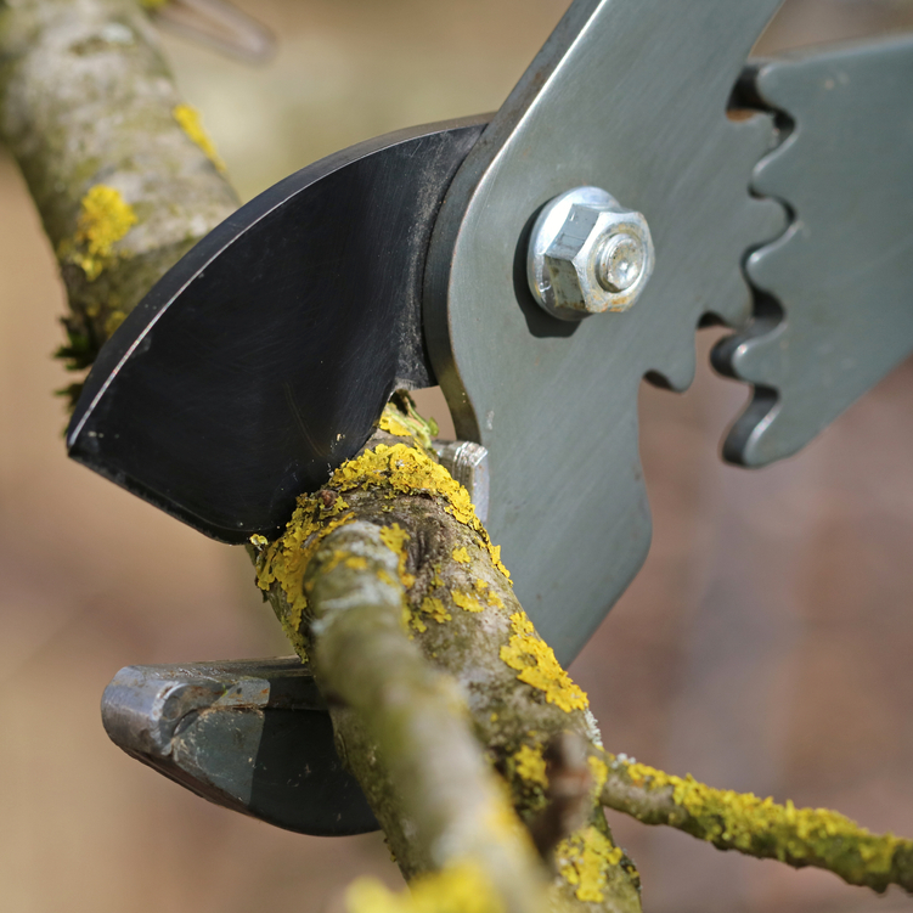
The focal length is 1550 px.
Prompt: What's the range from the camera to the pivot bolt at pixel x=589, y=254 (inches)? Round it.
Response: 8 inches.

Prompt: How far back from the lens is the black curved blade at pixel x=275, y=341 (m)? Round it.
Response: 0.19 metres.

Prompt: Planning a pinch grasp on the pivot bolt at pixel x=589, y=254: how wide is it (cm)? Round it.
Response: 2 centimetres.

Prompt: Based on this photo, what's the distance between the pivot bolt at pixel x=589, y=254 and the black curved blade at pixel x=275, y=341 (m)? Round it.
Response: 0.05 metres.

